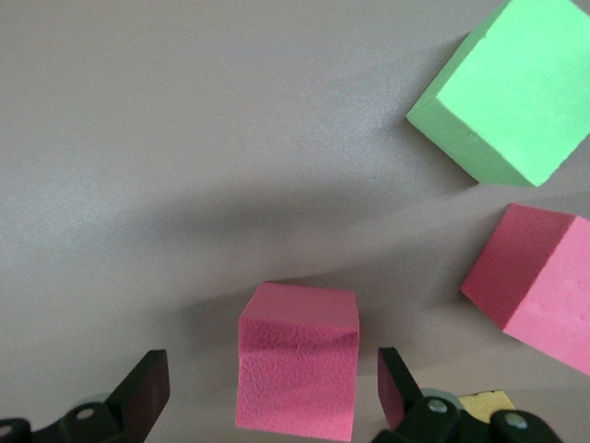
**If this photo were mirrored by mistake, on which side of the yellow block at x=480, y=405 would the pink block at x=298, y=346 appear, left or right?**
Right

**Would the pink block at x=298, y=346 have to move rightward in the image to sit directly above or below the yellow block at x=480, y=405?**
Yes

